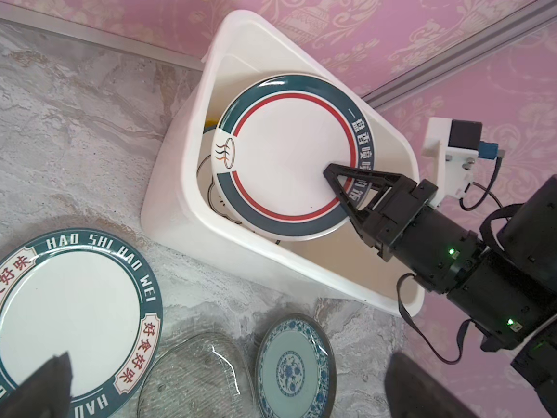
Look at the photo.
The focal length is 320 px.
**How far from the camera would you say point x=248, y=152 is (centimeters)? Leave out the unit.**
38.1

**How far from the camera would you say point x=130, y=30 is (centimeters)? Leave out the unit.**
42.3

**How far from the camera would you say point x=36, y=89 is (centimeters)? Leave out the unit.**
33.0

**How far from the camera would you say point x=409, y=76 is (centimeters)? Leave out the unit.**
71.3

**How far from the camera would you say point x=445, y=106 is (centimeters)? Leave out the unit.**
69.6

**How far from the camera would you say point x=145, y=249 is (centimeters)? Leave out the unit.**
38.2

